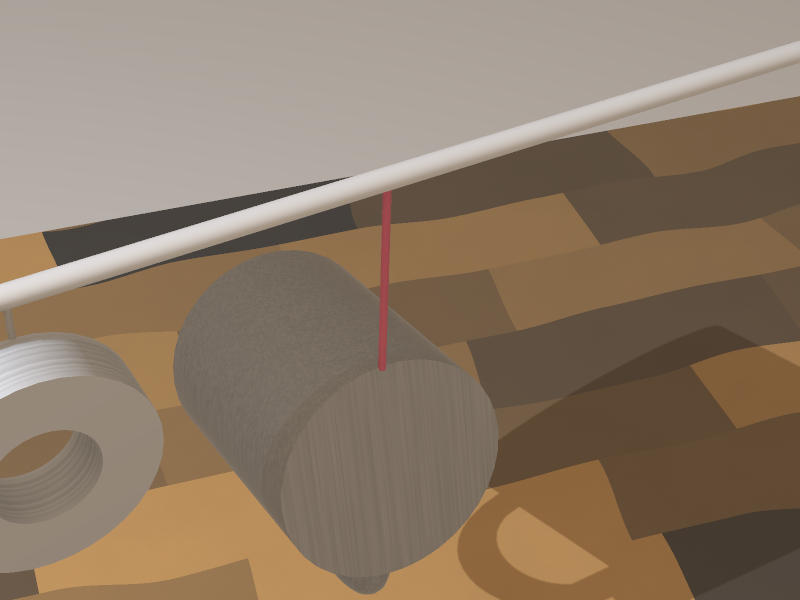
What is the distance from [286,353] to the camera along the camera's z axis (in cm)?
52.0

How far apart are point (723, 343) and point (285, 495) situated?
32.7cm

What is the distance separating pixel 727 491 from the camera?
2.278 feet

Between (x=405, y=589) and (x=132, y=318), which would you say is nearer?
(x=405, y=589)

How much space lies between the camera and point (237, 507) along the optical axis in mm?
680

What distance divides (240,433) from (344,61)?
6.422 ft

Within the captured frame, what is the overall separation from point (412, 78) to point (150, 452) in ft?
6.574

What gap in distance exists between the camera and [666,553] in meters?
0.667

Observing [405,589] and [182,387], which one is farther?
[405,589]

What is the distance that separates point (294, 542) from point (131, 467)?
0.276 ft

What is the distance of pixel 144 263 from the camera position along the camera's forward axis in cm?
42.3

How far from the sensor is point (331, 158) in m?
2.253

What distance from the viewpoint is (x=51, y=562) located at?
449 mm

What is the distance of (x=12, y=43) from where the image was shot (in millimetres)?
2452

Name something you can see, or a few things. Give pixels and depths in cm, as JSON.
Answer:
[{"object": "mug", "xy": [335, 415], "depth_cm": 49.8}]

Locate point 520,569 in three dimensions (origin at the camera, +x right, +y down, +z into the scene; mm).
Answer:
(49, 109, 659)

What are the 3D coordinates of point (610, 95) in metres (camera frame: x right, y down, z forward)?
(0.309, -0.300, 2.392)

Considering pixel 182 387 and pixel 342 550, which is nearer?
pixel 342 550
